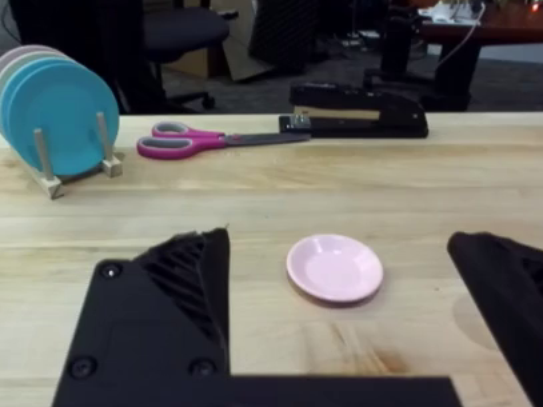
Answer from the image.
Q: In terms of distance to the camera, which is greater: pixel (302, 79) or pixel (35, 335)? Tell me briefly.
A: Pixel (302, 79).
Q: From pixel (479, 372), how far is pixel (462, 14)? A rough figure will do. Tell me briefly.
A: About 1.3 m, straight-line.
Q: Tell me the distance from the camera to pixel (462, 14). A rough figure will do. Tell me briefly.
A: 1.4 m.
